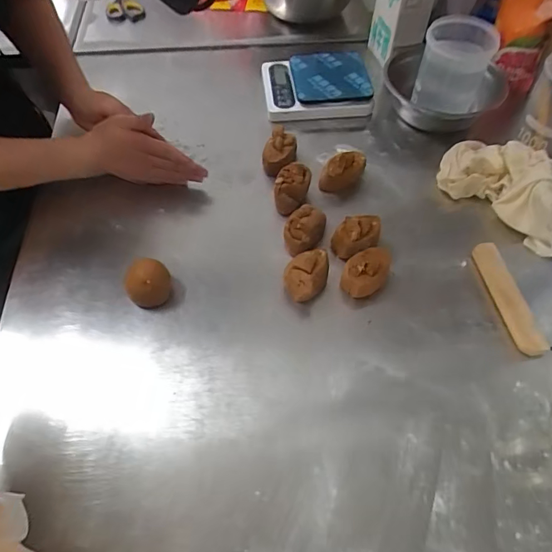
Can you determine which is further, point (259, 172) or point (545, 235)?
point (259, 172)

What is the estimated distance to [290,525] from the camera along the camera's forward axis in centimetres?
41.3

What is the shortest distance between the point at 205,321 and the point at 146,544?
0.23m

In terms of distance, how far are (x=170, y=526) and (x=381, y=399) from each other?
9.50 inches

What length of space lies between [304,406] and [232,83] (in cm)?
57.4

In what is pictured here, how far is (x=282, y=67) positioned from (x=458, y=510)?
700mm

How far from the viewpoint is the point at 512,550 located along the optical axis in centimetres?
39.7

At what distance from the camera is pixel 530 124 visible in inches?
24.56

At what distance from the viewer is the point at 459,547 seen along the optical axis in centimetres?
40.1

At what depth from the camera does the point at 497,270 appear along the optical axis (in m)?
0.55

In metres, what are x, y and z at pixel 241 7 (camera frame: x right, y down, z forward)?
(-0.073, -0.564, 0.929)

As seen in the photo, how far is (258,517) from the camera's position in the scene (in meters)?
0.41

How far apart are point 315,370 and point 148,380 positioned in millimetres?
183

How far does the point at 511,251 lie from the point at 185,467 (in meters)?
0.49

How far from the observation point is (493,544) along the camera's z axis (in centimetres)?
40.1

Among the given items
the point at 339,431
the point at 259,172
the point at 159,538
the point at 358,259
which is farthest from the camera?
the point at 259,172

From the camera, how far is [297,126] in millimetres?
731

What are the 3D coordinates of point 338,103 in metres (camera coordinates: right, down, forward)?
(0.099, -0.277, 0.708)

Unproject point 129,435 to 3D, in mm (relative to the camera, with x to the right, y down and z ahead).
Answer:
(-150, 163, 452)

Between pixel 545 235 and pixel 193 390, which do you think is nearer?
pixel 193 390

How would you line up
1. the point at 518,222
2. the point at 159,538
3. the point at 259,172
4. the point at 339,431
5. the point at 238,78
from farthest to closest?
the point at 238,78 > the point at 259,172 > the point at 518,222 > the point at 339,431 > the point at 159,538

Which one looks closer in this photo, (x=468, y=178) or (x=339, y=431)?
(x=339, y=431)

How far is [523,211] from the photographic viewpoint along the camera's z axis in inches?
22.91
